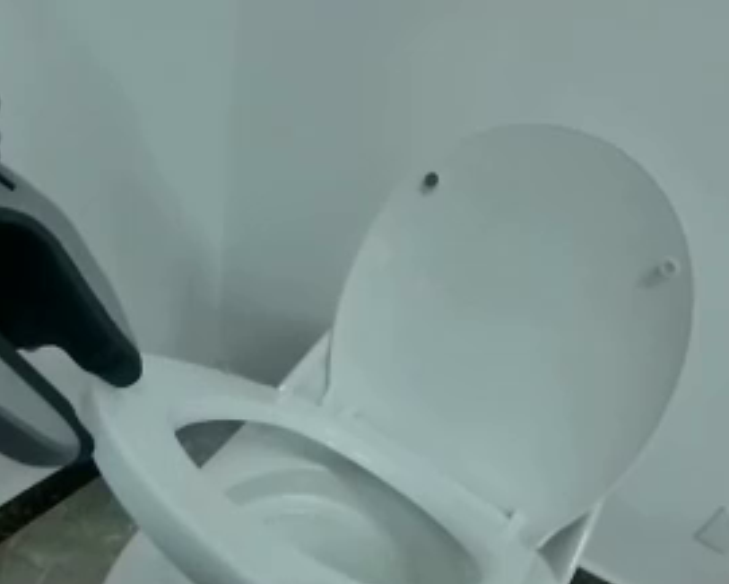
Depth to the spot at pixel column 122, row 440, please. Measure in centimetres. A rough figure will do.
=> Roughly 12 cm.
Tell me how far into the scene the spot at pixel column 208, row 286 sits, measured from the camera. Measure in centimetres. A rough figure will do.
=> Roughly 98 cm.
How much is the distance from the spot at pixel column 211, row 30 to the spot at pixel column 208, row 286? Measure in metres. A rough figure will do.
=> Roughly 0.58 m.
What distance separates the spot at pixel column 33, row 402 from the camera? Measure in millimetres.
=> Roughly 99 mm.
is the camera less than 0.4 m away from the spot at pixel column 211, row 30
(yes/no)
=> No.
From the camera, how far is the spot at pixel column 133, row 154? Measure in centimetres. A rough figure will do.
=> Roughly 70 cm.
